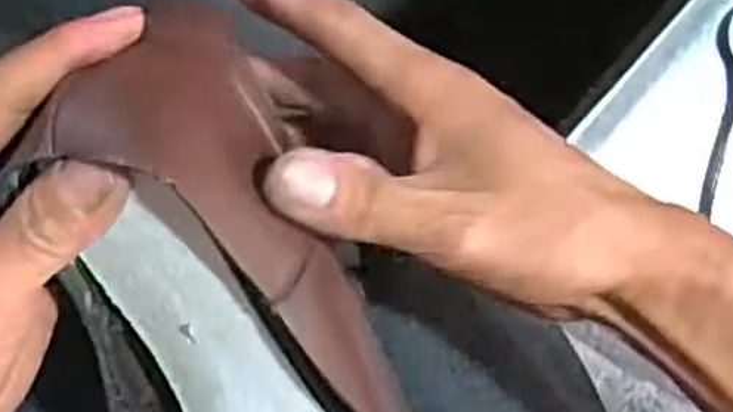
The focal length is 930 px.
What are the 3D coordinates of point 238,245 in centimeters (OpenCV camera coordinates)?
(-3.9, 1.2, 28.0)

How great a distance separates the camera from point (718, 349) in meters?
0.314

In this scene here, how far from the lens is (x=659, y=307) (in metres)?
0.313

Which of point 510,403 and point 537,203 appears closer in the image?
point 537,203

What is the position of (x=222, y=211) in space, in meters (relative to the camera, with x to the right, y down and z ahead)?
(-0.043, 0.002, 0.278)

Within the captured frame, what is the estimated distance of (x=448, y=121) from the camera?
1.035ft

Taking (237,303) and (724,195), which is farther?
(724,195)

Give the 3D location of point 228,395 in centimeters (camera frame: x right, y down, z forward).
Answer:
(-5.0, 6.9, 33.1)

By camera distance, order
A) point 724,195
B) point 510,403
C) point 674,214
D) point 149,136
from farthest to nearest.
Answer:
point 724,195
point 510,403
point 674,214
point 149,136

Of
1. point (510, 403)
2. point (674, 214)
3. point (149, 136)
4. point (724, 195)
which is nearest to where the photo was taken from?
point (149, 136)

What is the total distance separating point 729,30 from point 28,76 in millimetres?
475

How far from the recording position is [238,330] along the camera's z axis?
0.309 metres

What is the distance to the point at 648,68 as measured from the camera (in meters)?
0.599

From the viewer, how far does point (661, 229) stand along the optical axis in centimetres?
30.5

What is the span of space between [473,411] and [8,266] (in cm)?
22.7

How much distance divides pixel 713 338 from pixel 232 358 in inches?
6.44

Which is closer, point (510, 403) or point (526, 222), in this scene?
point (526, 222)

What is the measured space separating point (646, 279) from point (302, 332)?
116 millimetres

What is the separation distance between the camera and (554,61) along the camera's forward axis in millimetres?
1177

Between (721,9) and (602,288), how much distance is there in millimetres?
372

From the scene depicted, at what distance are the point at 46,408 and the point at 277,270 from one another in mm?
216

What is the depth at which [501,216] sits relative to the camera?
30.1 cm

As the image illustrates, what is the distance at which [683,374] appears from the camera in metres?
0.329
